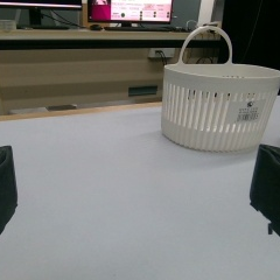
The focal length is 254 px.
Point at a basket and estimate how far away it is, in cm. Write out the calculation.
Location: (218, 107)
Edges: (163, 74), (271, 111)
Apparent size = sqrt((271 - 163)**2 + (111 - 74)**2) = 114 px
Actual size ~ 15.1 cm
Depth = focal length * actual size / apparent size = 254 * 15.1 / 114 = 33.6 cm
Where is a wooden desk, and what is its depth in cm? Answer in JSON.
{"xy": [79, 64], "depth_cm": 147.6}
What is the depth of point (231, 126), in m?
0.322
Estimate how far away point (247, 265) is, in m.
0.180
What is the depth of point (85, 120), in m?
0.449
